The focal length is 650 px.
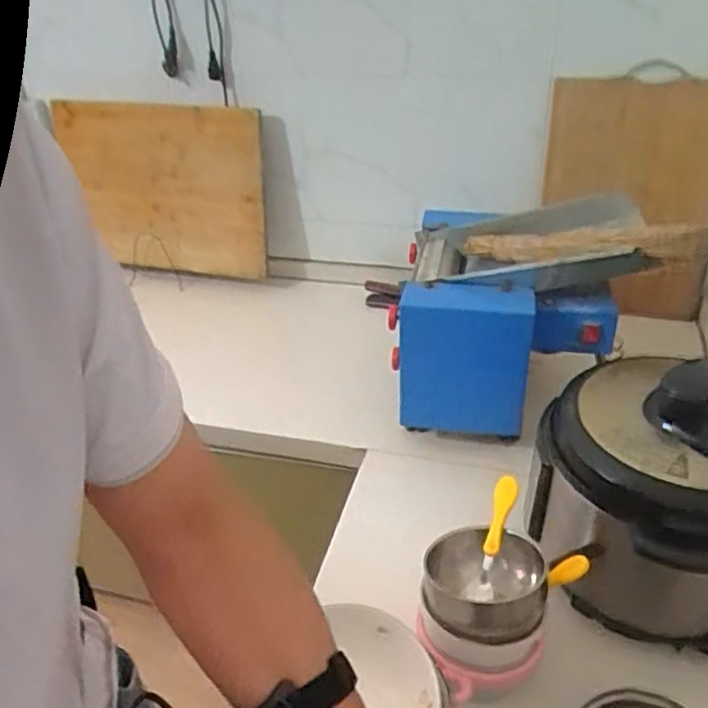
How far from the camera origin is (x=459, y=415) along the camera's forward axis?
100.4cm

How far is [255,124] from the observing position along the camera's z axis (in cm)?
126.5

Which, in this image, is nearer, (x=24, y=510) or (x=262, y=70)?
(x=24, y=510)

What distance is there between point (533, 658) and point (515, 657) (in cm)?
2.7

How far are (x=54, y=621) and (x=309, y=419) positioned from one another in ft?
3.406

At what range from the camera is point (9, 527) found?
11.46 inches

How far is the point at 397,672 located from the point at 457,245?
68.2 cm

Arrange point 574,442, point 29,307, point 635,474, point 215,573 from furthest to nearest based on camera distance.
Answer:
point 574,442, point 635,474, point 215,573, point 29,307

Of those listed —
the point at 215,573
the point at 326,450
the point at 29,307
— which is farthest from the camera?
the point at 326,450

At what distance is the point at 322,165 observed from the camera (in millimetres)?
1363

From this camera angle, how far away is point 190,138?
1.295m

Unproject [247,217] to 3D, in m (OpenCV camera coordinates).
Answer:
(-0.226, -0.291, 1.393)

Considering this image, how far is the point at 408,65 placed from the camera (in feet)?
3.864

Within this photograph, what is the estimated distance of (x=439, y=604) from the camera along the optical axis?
0.634 m

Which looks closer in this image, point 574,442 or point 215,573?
point 215,573

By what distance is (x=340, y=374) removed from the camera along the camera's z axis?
138.2cm

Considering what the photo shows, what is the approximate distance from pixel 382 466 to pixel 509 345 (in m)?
0.291

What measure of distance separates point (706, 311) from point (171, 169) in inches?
43.26

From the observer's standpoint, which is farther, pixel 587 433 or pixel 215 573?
pixel 587 433

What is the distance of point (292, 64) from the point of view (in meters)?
1.282

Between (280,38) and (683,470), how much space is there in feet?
3.434

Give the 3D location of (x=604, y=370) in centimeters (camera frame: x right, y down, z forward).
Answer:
(30.6, 2.1, 80.0)

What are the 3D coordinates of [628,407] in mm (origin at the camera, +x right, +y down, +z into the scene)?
(298, 58, 709)
